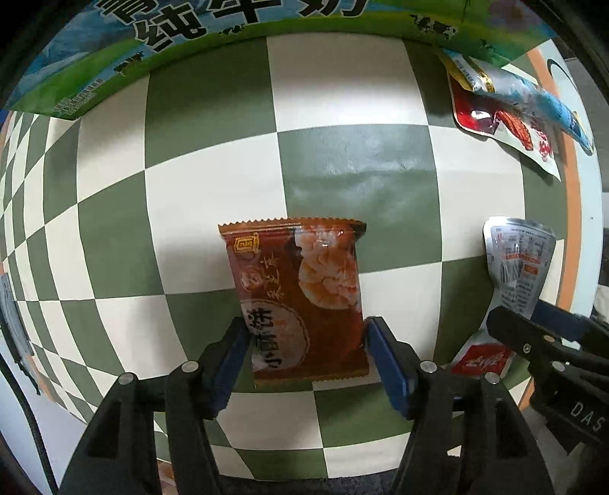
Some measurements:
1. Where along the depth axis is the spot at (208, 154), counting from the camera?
From the viewpoint of this photo, the spot at (208, 154) is 3.8 in away.
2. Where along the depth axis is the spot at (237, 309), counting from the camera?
From the viewpoint of this photo, the spot at (237, 309) is 4.4 in away.
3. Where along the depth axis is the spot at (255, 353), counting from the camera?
From the viewpoint of this photo, the spot at (255, 353) is 4.4 in away.
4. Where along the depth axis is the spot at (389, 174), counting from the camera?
From the viewpoint of this photo, the spot at (389, 174) is 3.9 in away.
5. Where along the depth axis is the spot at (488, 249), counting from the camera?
From the viewpoint of this photo, the spot at (488, 249) is 4.1 in away.
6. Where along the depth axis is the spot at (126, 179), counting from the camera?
From the viewpoint of this photo, the spot at (126, 179) is 3.9 in away.
